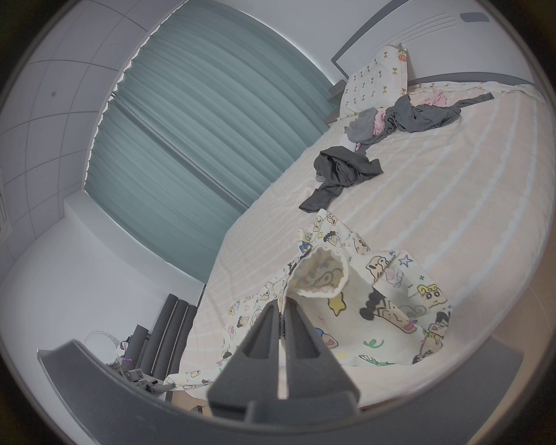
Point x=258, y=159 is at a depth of 154 cm.
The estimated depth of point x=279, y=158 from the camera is 154 cm.
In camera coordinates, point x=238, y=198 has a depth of 173 cm.
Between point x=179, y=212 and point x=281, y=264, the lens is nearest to point x=281, y=264.
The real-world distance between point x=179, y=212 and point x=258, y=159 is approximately 125 cm.
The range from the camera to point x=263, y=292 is 46 cm.
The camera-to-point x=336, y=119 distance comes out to 119 cm.
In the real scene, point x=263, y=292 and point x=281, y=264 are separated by 11 cm, point to point.
